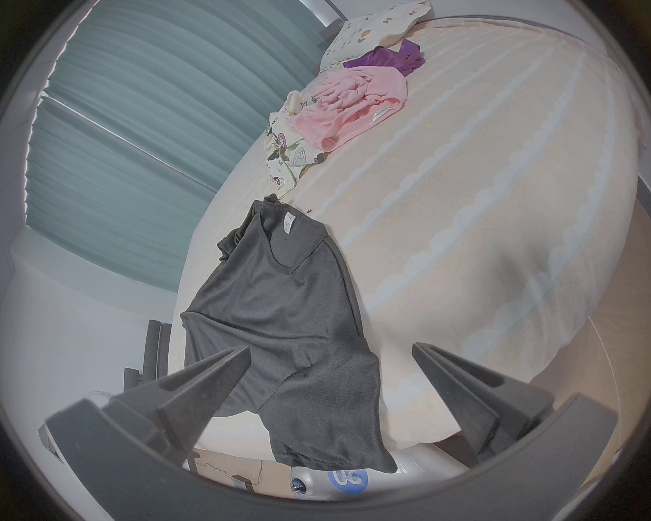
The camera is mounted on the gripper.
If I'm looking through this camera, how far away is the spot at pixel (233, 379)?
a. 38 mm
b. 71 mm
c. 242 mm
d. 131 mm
b

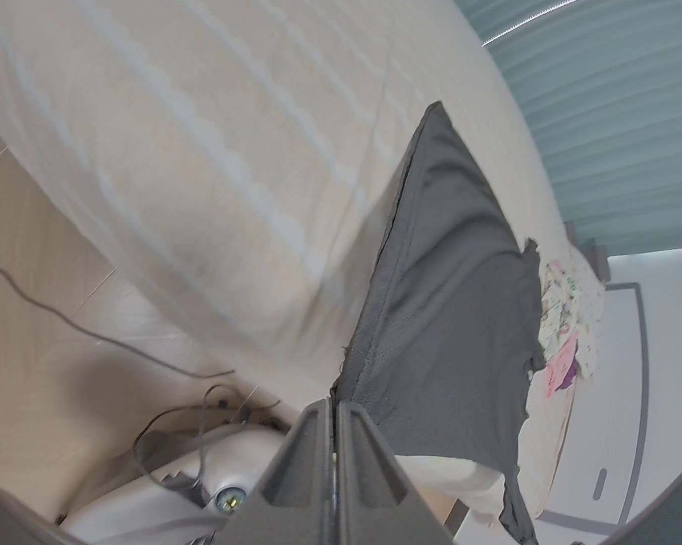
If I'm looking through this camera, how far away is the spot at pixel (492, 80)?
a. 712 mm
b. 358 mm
a

